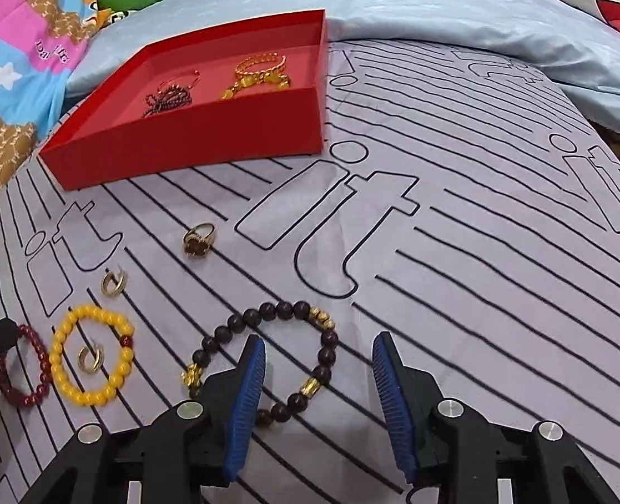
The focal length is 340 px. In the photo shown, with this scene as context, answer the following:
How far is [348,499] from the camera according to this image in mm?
107

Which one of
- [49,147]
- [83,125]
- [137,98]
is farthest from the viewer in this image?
[137,98]

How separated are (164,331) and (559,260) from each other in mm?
215

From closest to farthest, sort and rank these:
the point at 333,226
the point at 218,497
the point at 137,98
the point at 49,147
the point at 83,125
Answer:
the point at 218,497 < the point at 333,226 < the point at 49,147 < the point at 83,125 < the point at 137,98

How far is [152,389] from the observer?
144mm

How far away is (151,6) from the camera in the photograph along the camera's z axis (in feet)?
2.288

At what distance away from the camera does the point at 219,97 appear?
307 mm

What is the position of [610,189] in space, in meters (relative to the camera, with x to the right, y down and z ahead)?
(0.220, -0.048, 0.178)

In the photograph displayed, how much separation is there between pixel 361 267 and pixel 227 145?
125 mm

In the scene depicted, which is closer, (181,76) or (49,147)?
(49,147)

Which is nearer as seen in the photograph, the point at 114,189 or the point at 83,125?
the point at 114,189

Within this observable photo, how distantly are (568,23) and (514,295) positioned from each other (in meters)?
0.642

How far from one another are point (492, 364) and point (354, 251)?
3.48 inches

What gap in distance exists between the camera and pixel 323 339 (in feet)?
0.486

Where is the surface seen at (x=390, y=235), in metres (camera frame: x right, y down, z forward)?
(0.042, -0.009, 0.179)

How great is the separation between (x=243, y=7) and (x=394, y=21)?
265 millimetres

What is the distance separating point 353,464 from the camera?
0.115 metres

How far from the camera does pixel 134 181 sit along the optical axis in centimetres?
24.2

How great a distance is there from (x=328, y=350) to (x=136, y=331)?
10.3cm

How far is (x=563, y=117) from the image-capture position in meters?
0.238

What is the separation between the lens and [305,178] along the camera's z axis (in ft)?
0.703

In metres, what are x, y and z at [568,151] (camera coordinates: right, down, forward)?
(0.202, -0.081, 0.205)
